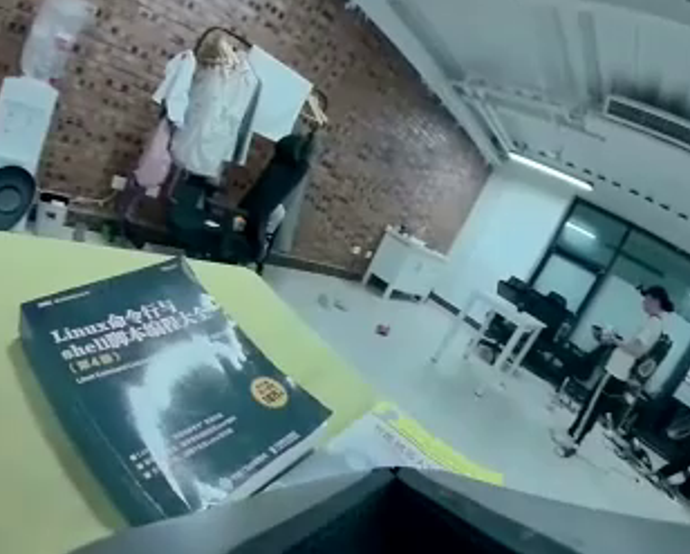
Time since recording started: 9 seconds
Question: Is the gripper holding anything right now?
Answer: Nothing that can be seen

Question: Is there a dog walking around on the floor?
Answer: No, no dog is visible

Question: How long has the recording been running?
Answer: 9 seconds

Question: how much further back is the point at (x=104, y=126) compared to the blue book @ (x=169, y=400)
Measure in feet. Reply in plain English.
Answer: Along the viewing axis, the point at (x=104, y=126) lies beyond the blue book @ (x=169, y=400) by 5.6 feet.

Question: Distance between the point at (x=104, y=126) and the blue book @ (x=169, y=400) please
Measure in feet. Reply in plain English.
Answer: As the crow flies, the point at (x=104, y=126) to the blue book @ (x=169, y=400) is 8.2 feet.

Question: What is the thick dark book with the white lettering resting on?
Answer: A yellow-green tabletop

